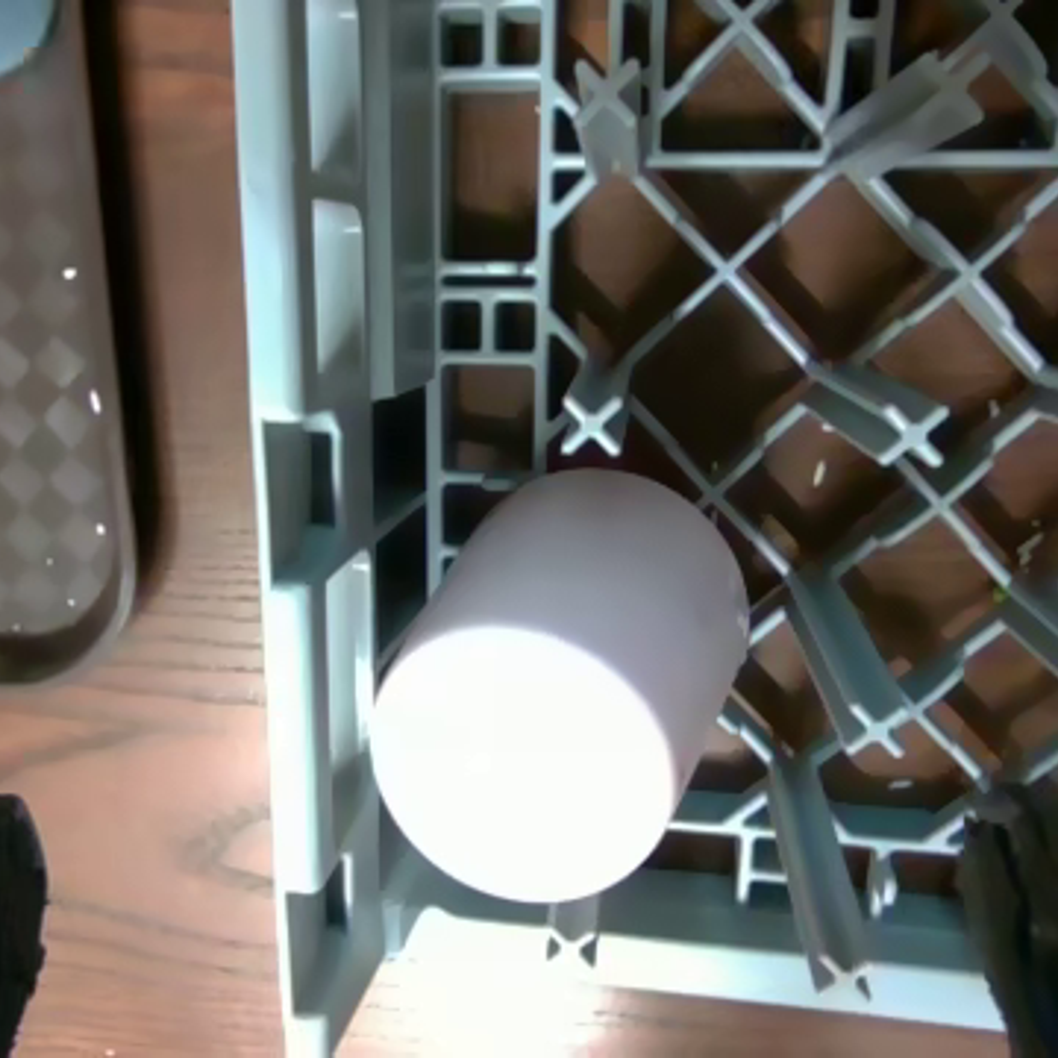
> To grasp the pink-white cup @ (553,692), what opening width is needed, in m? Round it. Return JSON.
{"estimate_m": 0.06}
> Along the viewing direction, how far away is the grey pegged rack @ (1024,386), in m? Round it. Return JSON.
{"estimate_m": 0.23}
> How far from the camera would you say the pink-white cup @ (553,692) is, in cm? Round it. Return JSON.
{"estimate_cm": 17}
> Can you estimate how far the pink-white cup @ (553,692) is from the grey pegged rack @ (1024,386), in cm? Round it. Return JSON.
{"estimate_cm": 15}
